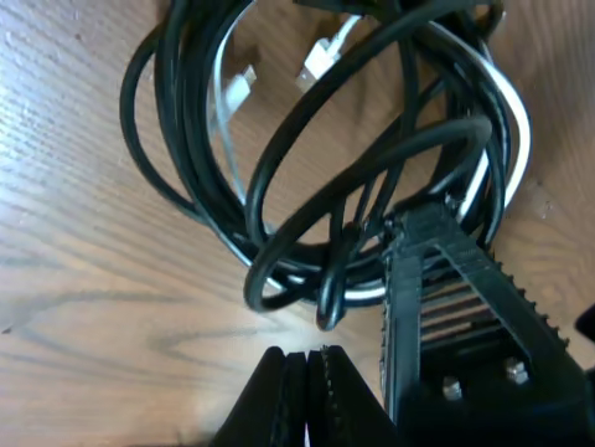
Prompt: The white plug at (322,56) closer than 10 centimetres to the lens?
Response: No.

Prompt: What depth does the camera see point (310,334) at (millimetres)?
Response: Approx. 366 millimetres.

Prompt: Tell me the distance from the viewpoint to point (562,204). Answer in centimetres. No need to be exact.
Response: Approx. 39 centimetres.

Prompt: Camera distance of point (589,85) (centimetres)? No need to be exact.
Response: Approx. 28 centimetres.

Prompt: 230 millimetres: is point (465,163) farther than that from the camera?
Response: No.

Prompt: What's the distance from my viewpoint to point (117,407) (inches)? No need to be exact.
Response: Approx. 13 inches.

